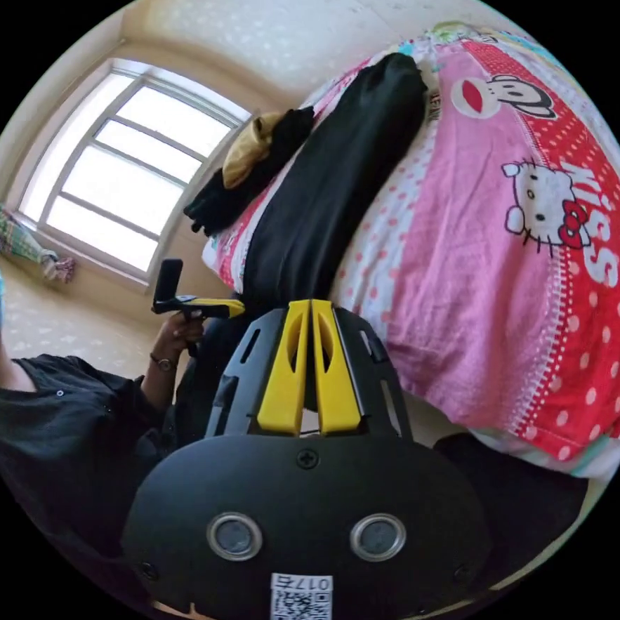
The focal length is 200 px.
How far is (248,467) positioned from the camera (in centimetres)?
4.2

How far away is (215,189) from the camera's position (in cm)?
53.8

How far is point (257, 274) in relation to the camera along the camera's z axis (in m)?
0.301

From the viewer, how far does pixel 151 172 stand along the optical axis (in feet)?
3.472

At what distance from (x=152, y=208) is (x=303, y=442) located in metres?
1.908

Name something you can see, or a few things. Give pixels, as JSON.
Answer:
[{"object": "pants", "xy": [335, 180]}]

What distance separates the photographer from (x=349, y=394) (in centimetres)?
6.8

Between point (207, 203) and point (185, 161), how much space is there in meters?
1.312

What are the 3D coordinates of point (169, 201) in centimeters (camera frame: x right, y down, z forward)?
(-115.8, -88.7, 123.4)

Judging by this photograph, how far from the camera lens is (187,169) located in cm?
121.7

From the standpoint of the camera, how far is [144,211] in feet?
3.737

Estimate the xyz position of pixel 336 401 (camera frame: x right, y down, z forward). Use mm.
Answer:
(10, 33, 66)

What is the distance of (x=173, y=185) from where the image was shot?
3.942 ft

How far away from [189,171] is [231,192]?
1284 millimetres
